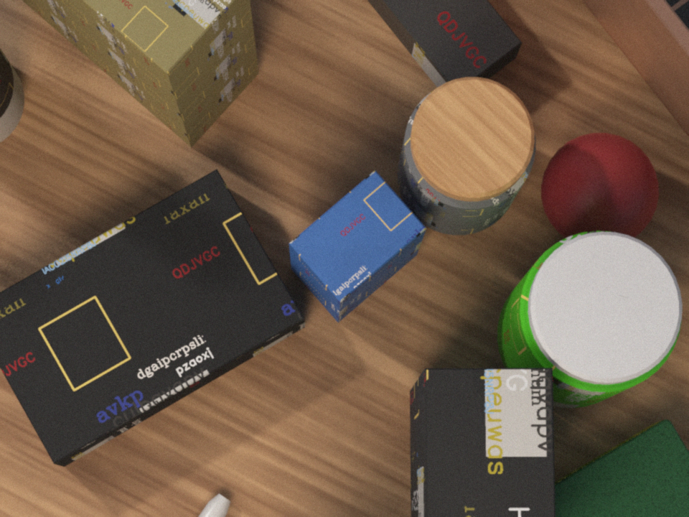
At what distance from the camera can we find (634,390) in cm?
108.4

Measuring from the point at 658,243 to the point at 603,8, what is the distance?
143 mm

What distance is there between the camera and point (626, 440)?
106.2cm

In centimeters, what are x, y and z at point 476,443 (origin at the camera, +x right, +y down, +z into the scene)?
(6.6, 9.2, 92.5)

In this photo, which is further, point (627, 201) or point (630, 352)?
point (627, 201)

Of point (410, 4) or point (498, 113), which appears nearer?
point (498, 113)

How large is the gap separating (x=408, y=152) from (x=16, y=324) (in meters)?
0.239

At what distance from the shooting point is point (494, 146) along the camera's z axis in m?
0.987

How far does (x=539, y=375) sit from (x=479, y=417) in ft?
0.120

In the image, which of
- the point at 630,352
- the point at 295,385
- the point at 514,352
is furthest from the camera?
the point at 295,385

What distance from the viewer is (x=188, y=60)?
94.0cm

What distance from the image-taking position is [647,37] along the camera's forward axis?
985mm

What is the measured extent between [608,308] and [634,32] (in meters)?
0.167

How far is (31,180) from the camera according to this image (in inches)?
43.19

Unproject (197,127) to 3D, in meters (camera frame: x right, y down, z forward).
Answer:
(-0.084, -0.075, 1.074)

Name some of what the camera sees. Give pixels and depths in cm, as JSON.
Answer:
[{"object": "box", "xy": [141, 319], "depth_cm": 104.1}]

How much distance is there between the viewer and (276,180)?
1099 millimetres

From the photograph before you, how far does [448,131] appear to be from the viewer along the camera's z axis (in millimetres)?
987
